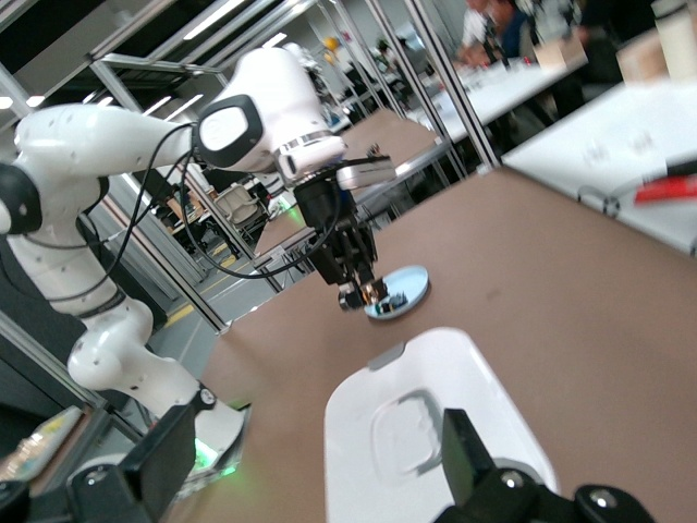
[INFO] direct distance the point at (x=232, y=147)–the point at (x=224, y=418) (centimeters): 65.0
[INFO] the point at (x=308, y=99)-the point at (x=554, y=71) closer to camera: point at (x=308, y=99)
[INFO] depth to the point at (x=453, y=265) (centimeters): 105.9
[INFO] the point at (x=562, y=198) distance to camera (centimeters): 102.2
